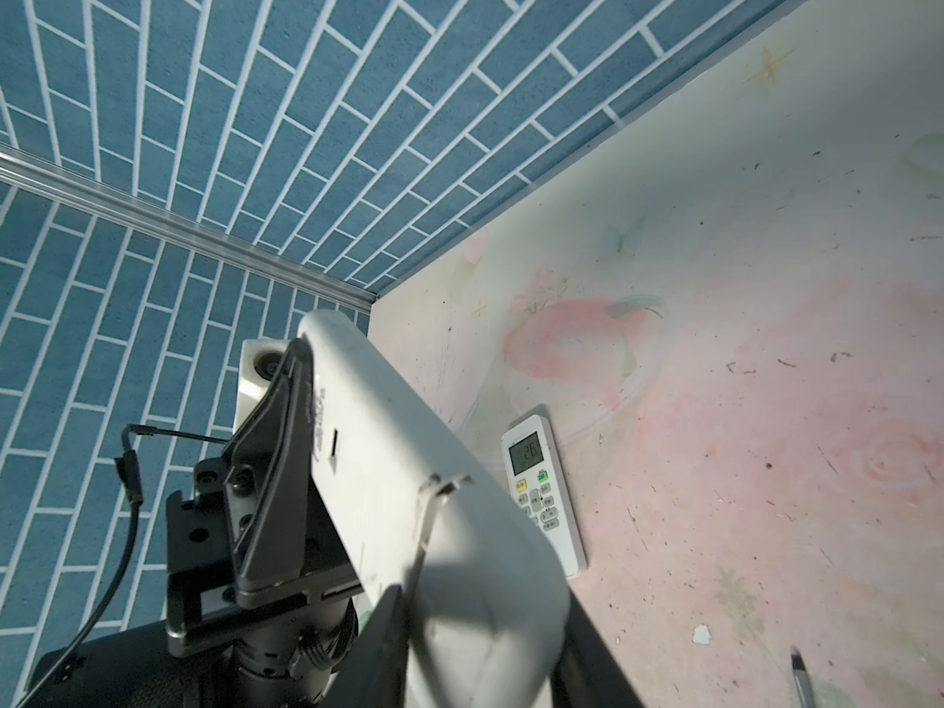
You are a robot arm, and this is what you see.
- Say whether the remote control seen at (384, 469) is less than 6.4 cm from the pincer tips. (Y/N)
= Y.
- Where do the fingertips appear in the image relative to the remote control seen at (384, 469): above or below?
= Below.
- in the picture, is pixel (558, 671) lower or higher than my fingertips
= Lower.
